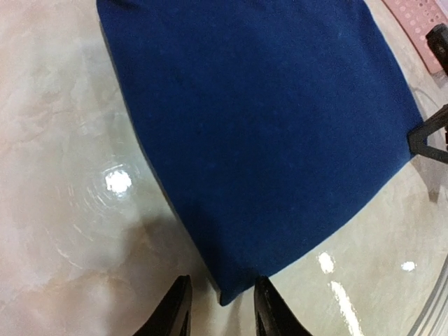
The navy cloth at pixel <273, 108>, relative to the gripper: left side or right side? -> Measured against the claw, the navy cloth at pixel <273, 108> lies right.
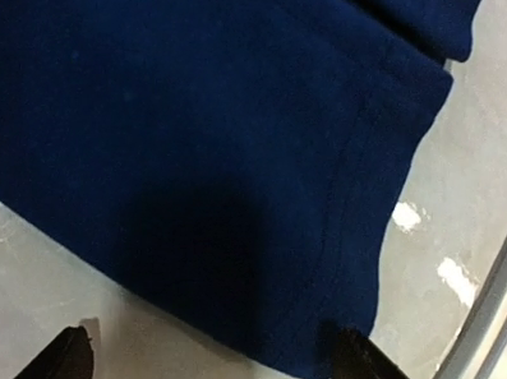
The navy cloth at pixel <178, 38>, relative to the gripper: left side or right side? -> Measured against the claw, the navy cloth at pixel <178, 38> lies left.
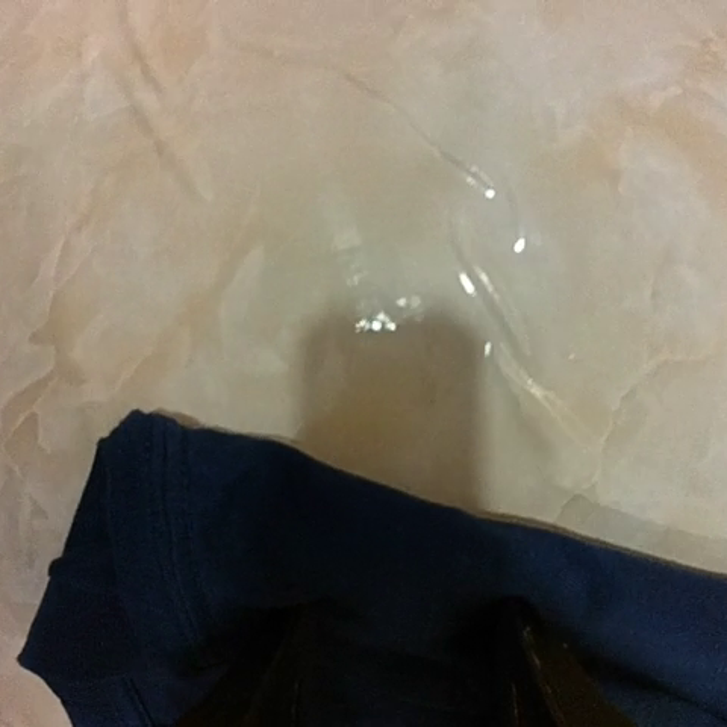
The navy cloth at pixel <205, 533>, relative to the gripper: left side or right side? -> Measured against the claw, the navy cloth at pixel <205, 533> lies left.
